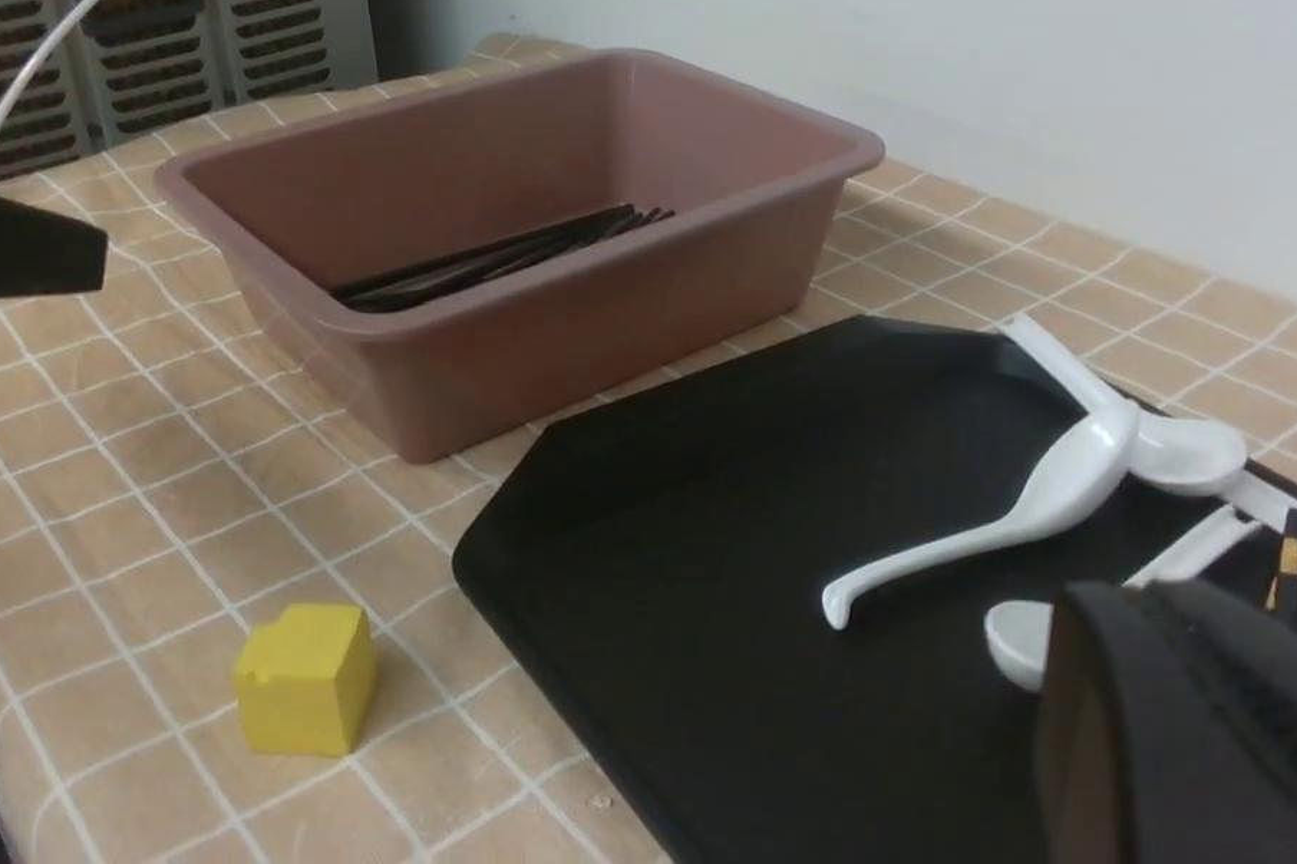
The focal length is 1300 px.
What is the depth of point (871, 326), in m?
0.629
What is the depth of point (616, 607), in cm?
49.6
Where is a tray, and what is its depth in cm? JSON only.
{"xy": [706, 547], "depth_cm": 52.4}
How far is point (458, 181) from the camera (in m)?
0.747
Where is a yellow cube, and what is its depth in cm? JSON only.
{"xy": [307, 678], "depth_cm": 42.8}
